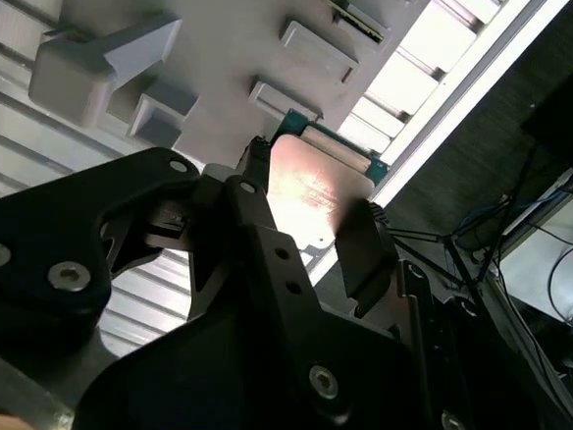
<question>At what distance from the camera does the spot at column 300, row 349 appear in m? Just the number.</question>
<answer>0.066</answer>
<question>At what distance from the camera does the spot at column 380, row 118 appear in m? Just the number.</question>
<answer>0.317</answer>
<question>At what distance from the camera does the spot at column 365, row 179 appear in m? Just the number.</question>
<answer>0.146</answer>
